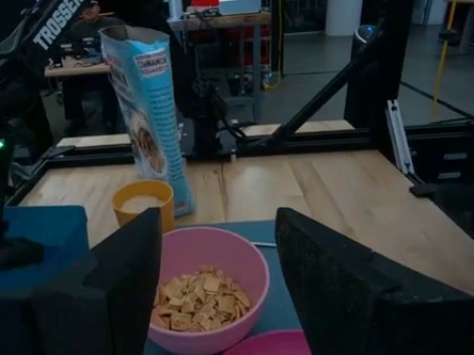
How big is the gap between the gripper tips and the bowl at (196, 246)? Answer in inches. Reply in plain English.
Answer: From the fingertips, the distance to the bowl at (196, 246) comes to 12.6 inches.
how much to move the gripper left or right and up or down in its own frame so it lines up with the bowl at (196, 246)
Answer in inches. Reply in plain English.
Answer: In gripper coordinates, pointing the fingers straight at the bowl at (196, 246) calls for a shift of 0.3 inches to the left and 7.1 inches down.
